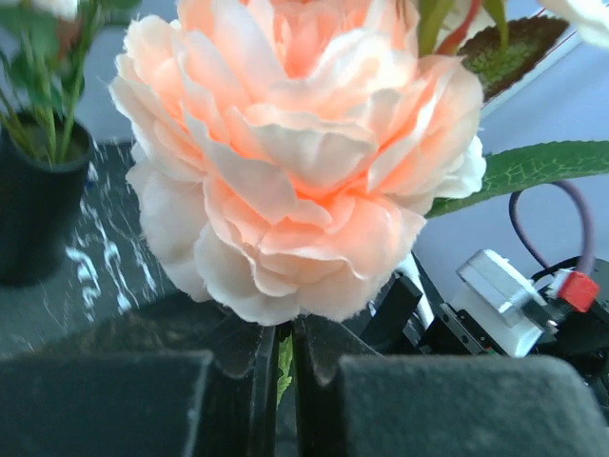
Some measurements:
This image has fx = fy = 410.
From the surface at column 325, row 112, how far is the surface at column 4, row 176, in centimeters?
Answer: I'd say 37.6 centimeters.
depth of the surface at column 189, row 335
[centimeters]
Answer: That's 56.0 centimeters.
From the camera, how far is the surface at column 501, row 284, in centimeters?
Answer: About 25.9 centimeters.
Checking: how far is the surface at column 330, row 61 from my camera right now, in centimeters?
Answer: Close to 7.5 centimeters.
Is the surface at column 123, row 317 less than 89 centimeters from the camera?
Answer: yes
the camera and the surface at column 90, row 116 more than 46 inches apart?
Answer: no
